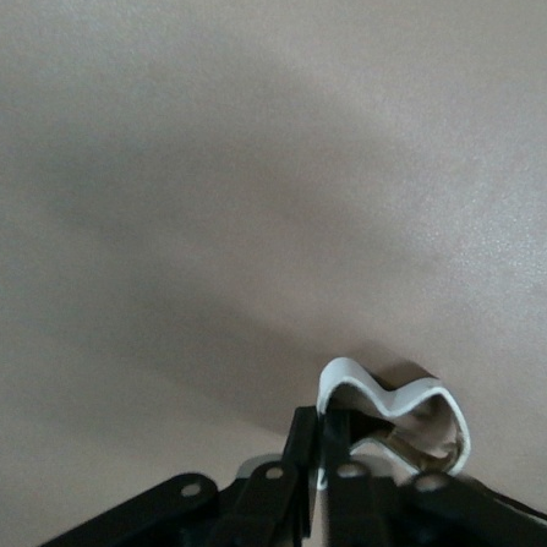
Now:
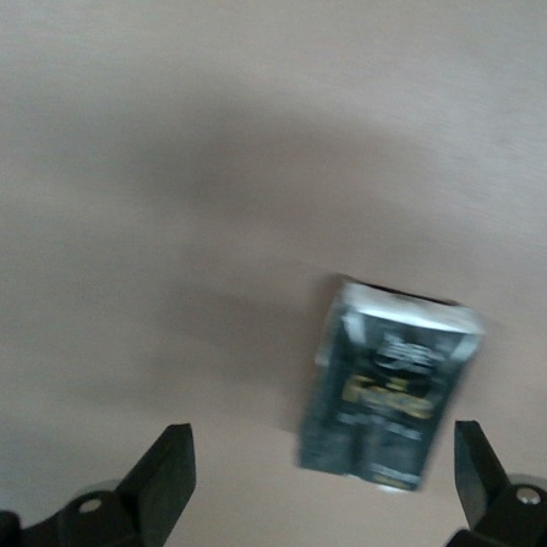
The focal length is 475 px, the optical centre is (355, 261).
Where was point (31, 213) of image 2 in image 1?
[156, 346]
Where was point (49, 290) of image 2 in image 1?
[148, 430]
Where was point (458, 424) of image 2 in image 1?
on the gripper
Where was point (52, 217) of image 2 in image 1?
[179, 355]
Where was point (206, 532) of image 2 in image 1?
out of view
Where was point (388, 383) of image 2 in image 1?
out of view
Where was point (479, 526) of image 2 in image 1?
on the gripper
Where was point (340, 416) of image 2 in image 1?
out of view
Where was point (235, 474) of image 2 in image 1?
out of view
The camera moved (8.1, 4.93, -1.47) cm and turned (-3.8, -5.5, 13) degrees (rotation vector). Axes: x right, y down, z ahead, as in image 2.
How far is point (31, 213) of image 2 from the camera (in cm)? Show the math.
Match in image 1: (156, 346)
Lens distortion: small
Corrected for the turn = (156, 346) rotated by (3.8, 5.5, -13) degrees = (229, 347)
Disparity in x = 229 - 31 = 198 px
Pixels from centre = 229 - 355 = -126 px
Depth = (focal length * move right - pixels from centre * move ahead) / disparity = (475 * 8.1 - (-126) * (-1.47)) / 198 = (3847.5 - 185.22) / 198 = 3662.28 / 198 = 18.5 cm
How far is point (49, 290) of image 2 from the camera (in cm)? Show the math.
Match in image 1: (148, 430)
Lens distortion: small
Corrected for the turn = (148, 430) rotated by (3.8, 5.5, -13) degrees = (241, 425)
Disparity in x = 241 - 49 = 192 px
Pixels from centre = 241 - 355 = -114 px
Depth = (focal length * move right - pixels from centre * move ahead) / disparity = (475 * 8.1 - (-114) * (-1.47)) / 192 = (3847.5 - 167.58) / 192 = 3679.92 / 192 = 19.2 cm
